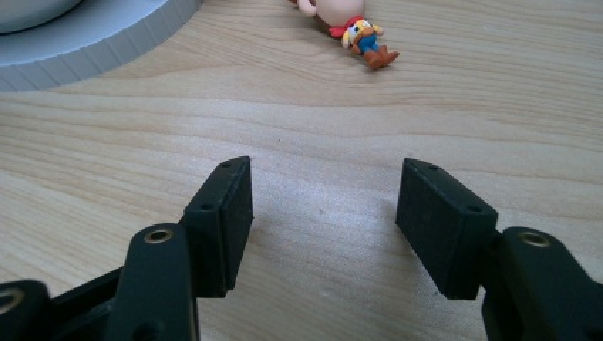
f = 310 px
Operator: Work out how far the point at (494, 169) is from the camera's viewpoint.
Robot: 119 mm, roughly.
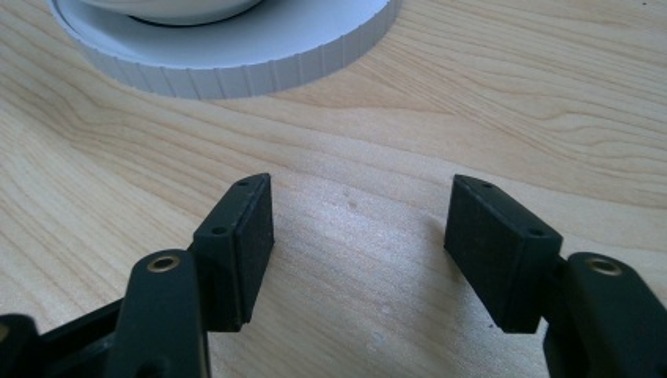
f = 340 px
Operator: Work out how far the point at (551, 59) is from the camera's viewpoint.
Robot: 149 mm, roughly.
